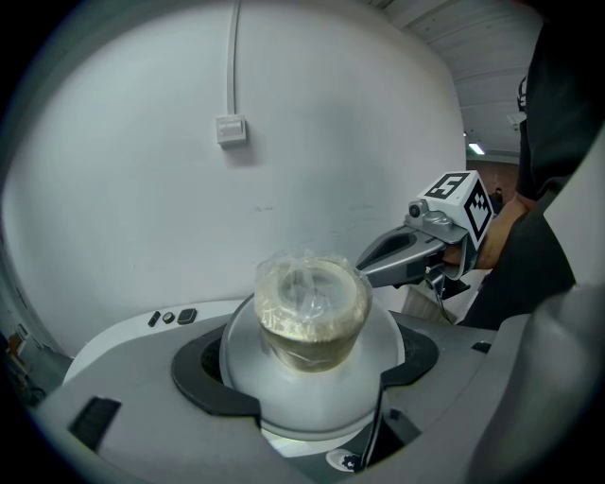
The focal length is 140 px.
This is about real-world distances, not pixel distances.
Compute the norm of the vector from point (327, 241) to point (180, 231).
22.4 inches
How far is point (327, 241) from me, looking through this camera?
23.7 inches
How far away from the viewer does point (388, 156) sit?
22.3 inches
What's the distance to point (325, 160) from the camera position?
19.3 inches
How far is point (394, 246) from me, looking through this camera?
7.3 inches
